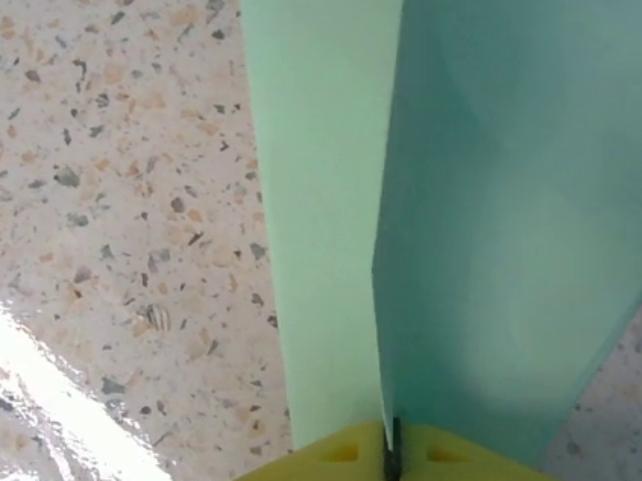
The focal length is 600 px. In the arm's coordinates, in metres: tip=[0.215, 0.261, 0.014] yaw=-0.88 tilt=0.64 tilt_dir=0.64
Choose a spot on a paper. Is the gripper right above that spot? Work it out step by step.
Paper: at (550, 141)
Where the gripper would land: (393, 449)
Offset right in the picture ≈ 0.029 m
Offset up in the picture ≈ 0.054 m
Picture right, in the arm's axes = (cos(yaw), sin(yaw)) = (cos(-0.88), sin(-0.88)) = (0.637, -0.771)
Picture up, in the arm's axes = (-sin(yaw), cos(yaw)) = (0.771, 0.637)
Move = offset right × picture right + offset up × picture up = 0.029 × (0.637, -0.771) + 0.054 × (0.771, 0.637) = (0.060, 0.012) m
Target = tip + move = (0.215, 0.261) + (0.060, 0.012) = (0.275, 0.273) m
Distance to move = √(0.060² + 0.012²) = 0.061 m
Lined up (within 0.02 m)? 0.061 ≥ 0.02, so no
